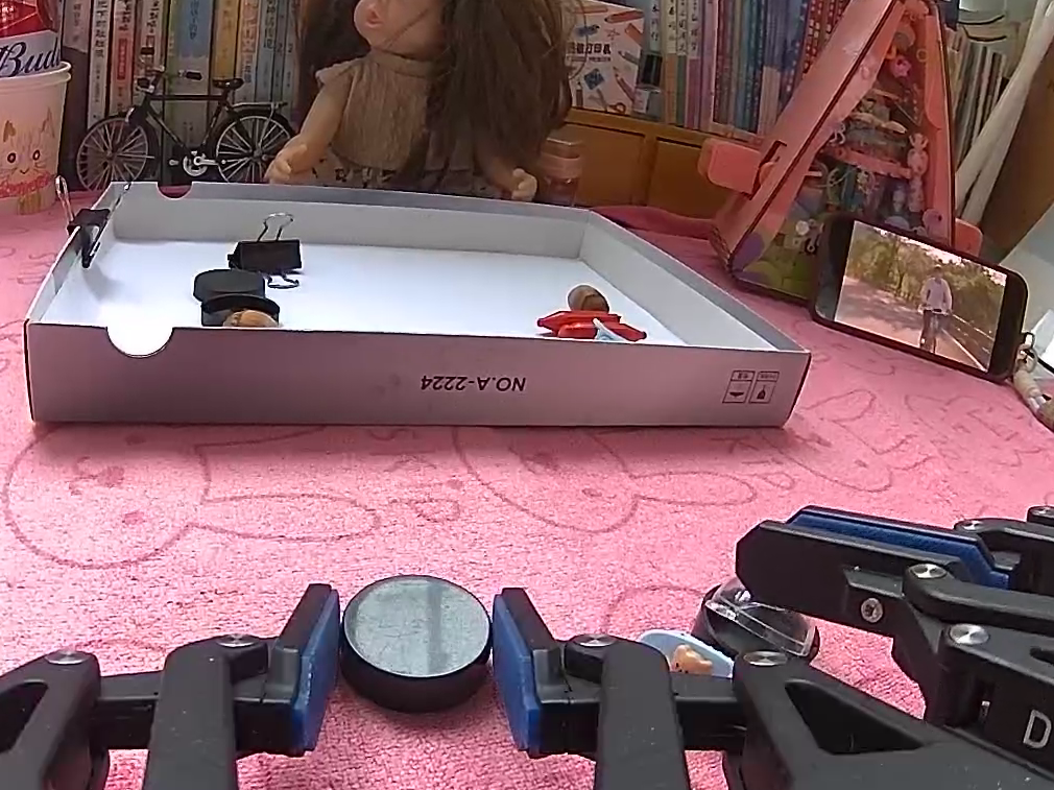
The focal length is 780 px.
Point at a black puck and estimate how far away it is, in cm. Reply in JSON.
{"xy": [416, 636], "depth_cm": 15.8}
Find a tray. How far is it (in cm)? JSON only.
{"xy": [434, 306], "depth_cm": 37.6}
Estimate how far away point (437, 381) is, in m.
0.26
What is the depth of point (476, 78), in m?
0.47
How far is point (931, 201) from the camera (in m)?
0.45
